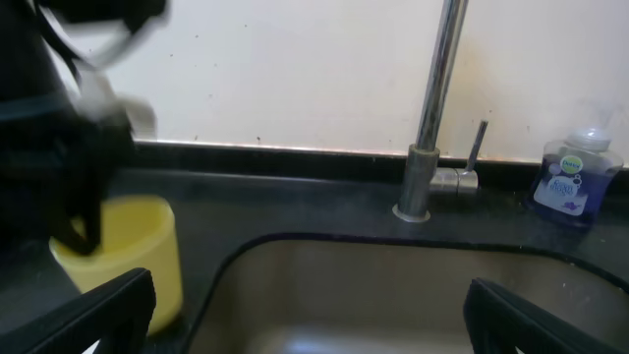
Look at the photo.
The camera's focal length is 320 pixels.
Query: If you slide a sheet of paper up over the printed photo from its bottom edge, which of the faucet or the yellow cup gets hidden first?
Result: the yellow cup
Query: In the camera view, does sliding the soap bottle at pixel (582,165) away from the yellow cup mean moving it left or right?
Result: right
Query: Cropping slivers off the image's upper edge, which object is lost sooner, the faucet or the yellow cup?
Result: the faucet
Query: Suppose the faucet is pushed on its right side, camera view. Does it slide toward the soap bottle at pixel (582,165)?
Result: no
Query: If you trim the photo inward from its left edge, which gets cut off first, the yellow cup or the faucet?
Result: the yellow cup
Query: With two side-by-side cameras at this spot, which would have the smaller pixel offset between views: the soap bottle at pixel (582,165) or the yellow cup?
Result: the soap bottle
